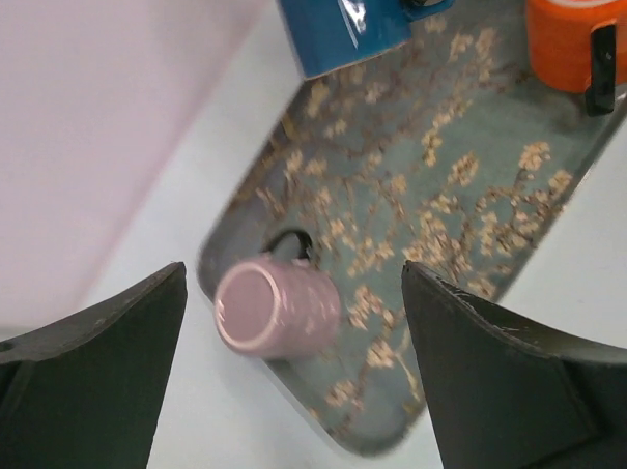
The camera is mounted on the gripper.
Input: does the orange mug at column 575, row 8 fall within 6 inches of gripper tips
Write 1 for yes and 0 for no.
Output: 0
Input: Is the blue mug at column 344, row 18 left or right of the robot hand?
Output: Hmm, right.
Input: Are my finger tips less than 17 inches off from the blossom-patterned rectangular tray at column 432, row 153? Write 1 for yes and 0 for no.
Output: 1
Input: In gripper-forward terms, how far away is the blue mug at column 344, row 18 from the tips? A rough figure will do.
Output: About 7 inches, forward only.
